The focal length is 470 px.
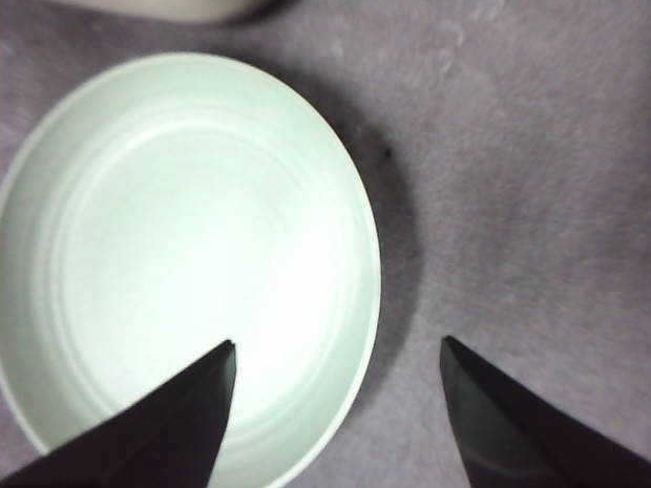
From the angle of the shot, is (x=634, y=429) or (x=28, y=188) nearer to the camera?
(x=634, y=429)

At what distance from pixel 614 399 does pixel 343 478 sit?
113 mm

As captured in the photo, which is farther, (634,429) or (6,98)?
(6,98)

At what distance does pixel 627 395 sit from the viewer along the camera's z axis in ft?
0.57

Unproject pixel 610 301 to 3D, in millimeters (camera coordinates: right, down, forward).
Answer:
(108, 22, 178)

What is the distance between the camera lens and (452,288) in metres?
0.20

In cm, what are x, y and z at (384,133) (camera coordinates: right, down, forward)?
(2.6, -4.9, 21.0)

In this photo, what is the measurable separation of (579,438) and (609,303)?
0.12m

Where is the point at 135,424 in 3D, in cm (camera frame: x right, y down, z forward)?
(-3.2, 3.1, 8.2)

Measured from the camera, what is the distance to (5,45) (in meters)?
0.28

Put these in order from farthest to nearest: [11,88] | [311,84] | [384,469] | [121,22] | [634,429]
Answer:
1. [11,88]
2. [121,22]
3. [311,84]
4. [384,469]
5. [634,429]

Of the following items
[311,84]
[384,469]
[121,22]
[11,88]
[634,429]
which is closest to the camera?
[634,429]

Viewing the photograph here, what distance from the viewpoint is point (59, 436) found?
22.6 centimetres

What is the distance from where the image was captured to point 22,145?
0.894 ft

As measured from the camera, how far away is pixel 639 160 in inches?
6.99

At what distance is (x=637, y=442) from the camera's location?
0.17m

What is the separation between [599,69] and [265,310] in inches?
6.70

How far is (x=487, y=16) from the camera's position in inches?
7.82

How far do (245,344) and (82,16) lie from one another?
0.20m

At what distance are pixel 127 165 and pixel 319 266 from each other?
11.4cm

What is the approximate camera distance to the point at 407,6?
0.21m

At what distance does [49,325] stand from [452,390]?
22.0 centimetres

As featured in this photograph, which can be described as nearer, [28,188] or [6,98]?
[28,188]
